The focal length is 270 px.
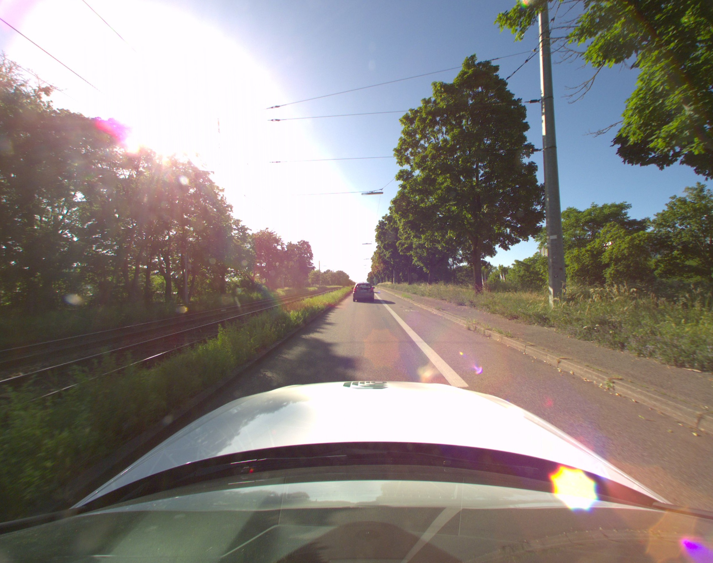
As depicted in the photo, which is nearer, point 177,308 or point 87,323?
point 87,323

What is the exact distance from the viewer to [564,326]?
6.79 metres

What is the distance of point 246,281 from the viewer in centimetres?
5985

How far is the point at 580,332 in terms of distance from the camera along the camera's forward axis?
6.16m

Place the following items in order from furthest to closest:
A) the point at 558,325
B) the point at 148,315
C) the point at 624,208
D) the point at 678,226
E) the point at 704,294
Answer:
the point at 624,208 > the point at 678,226 > the point at 148,315 > the point at 704,294 > the point at 558,325

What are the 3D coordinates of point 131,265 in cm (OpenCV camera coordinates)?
(-1668, -103, 1934)

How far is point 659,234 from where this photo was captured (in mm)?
26698

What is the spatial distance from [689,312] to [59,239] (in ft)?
79.5

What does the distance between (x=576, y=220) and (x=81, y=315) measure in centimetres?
4692

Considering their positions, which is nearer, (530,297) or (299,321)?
(299,321)

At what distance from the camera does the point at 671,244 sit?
82.5ft

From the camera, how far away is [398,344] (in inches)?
252

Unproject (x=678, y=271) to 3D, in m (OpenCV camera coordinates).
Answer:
(33.17, -0.85, 27.95)

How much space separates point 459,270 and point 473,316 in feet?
103

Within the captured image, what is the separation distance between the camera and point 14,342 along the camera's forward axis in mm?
7403

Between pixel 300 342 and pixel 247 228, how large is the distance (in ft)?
138

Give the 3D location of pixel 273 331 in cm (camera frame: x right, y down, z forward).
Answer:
(-226, 131, 681)

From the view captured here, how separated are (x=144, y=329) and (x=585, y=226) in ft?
153

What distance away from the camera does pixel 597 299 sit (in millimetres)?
7067

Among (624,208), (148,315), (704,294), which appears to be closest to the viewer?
(704,294)

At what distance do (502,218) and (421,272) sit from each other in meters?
43.5

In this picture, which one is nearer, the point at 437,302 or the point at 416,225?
the point at 416,225

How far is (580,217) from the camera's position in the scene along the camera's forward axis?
34.7 m
